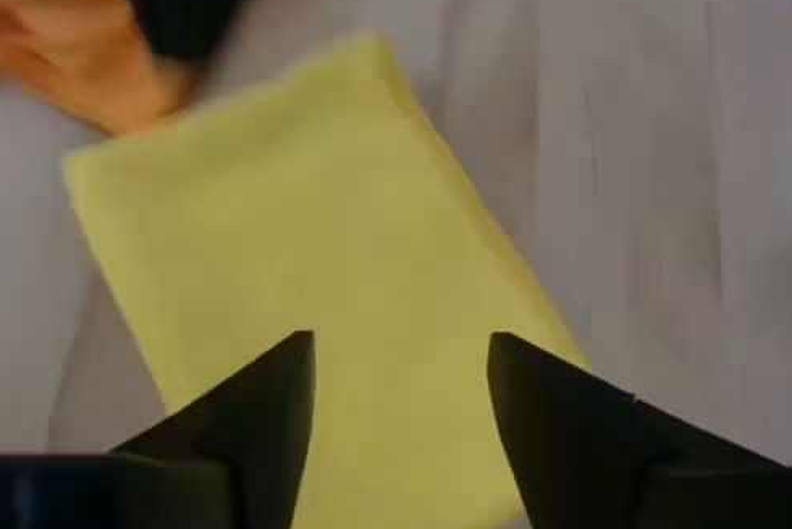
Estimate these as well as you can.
Q1. Do I correct left or right to get aligned with the yellow towel at column 285, row 217?
A1. For the yellow towel at column 285, row 217, it's left.

Q2. Compute the displacement from the fingertips to the orange towel at column 41, row 29 in the end-effector frame.
A2. The move is 0.142 m left, 0.076 m up and 0.136 m forward.

Q3. How far away from the viewer does the yellow towel at column 285, row 217 sit?
A3. It's about 0.209 m away.

Q4. How far up or down in the gripper frame must the TCP shift to be aligned with the yellow towel at column 285, row 217?
A4. That's 0.004 m up, gripper frame.

